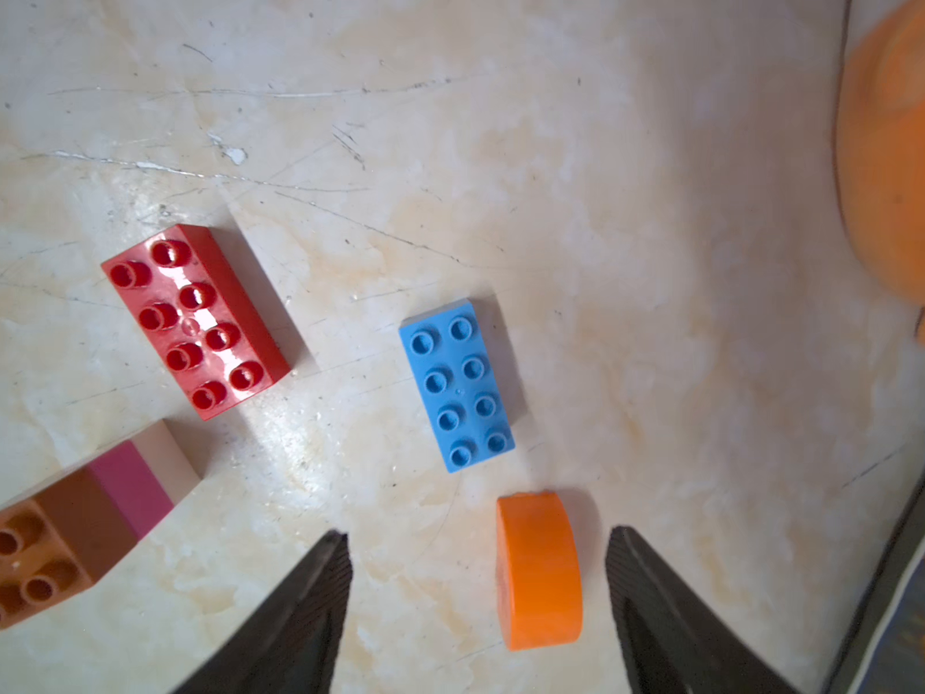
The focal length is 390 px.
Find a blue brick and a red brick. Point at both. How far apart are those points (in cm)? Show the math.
Blue brick: pixel (458, 384), depth ≈ 16.5 cm
Red brick: pixel (195, 321), depth ≈ 14.7 cm
Offset across the image ≈ 10.2 cm
Depth offset = 16.5 - 14.7 = 1.8 cm
Total distance = sqrt(offset across the image^2 + depth offset^2) = sqrt(10.2^2 + 1.8^2) = 10.4 cm
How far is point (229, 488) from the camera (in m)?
0.18
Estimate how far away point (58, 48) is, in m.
0.14
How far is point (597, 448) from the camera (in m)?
0.20
